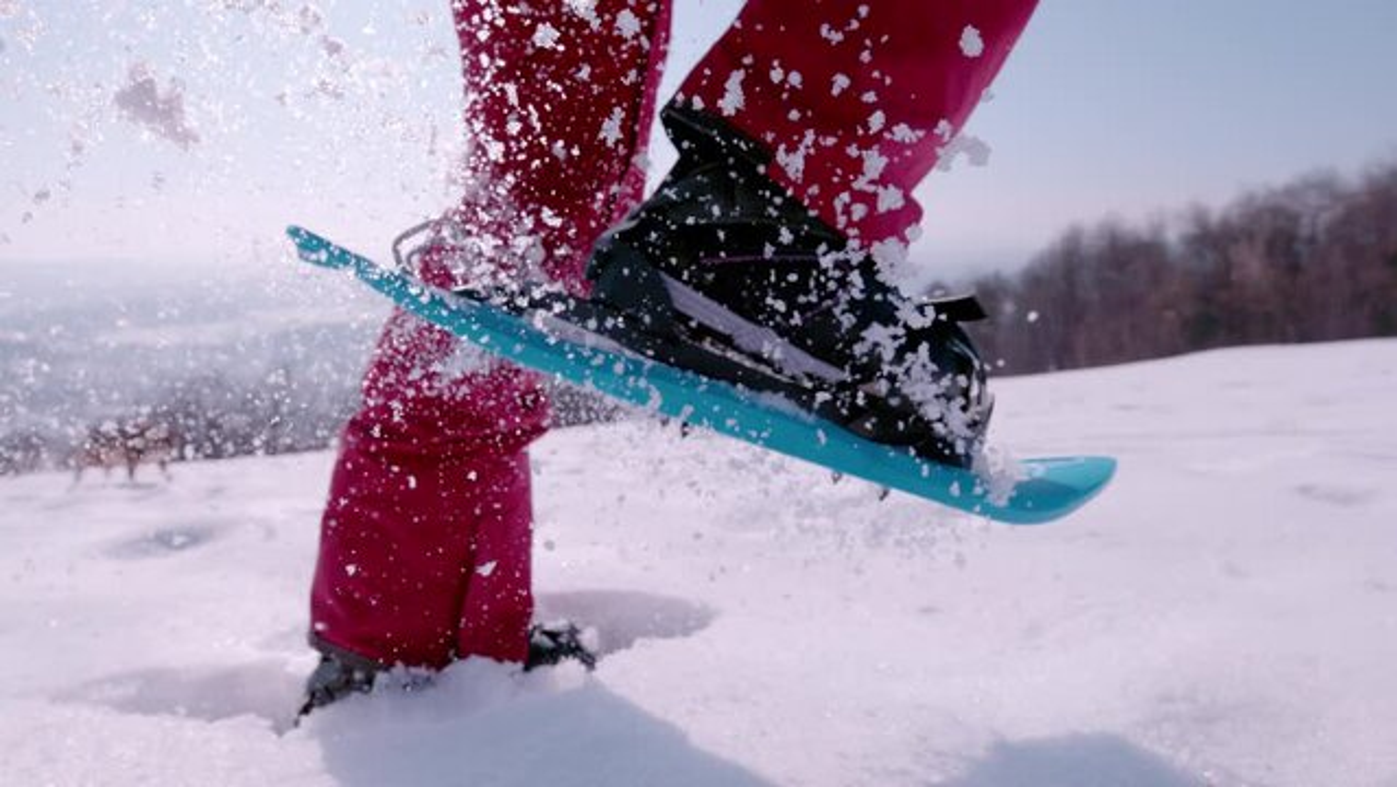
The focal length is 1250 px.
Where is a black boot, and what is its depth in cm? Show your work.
Position in the image: (790, 298)
Opposite edges: (646, 202), (982, 429)
Span in pixels = sqrt((982 - 646)^2 + (429 - 202)^2) = 405 px
Real span ≈ 26.0 cm
Depth = focal length * real span / span in pixels = 1250 * 26.0 / 405 = 80.2 cm
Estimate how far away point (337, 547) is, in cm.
95.2
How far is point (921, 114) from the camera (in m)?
0.810
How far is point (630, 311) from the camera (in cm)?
78.5
